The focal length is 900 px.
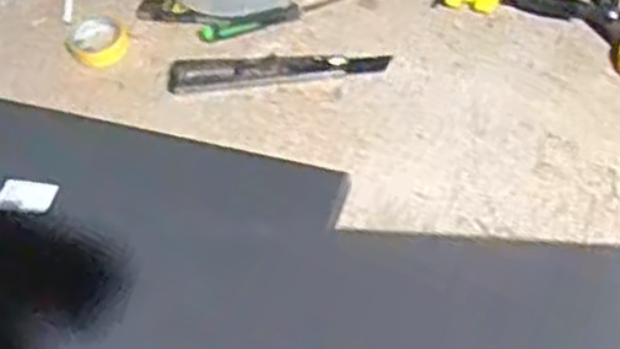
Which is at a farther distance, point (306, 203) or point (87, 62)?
point (87, 62)

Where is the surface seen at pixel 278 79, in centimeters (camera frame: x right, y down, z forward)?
(-2.7, -8.0, 75.6)

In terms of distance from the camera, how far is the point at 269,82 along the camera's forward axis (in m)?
0.75

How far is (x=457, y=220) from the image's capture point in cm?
66.1

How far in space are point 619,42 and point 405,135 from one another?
7.76 inches

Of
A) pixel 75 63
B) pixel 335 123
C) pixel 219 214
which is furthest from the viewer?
pixel 75 63

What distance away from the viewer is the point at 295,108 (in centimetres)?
73.9

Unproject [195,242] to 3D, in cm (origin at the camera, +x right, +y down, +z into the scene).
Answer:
(-7.9, 4.7, 62.9)

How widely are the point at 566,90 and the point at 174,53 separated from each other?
334 millimetres

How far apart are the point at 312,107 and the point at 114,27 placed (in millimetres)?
201

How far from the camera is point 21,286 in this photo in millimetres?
612

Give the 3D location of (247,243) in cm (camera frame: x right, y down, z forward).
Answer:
(-4.4, 4.8, 63.6)

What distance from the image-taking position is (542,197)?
666 mm

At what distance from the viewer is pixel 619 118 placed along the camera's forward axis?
69.6 centimetres

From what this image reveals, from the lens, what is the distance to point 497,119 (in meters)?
0.71

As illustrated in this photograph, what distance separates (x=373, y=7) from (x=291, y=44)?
0.08 m

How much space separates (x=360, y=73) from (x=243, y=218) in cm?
18.7

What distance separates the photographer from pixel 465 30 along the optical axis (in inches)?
30.23

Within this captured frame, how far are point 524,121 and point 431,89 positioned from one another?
0.08m

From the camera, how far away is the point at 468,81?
2.422 ft

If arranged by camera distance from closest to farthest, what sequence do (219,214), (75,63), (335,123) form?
(219,214) < (335,123) < (75,63)

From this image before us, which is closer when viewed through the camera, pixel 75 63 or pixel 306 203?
pixel 306 203
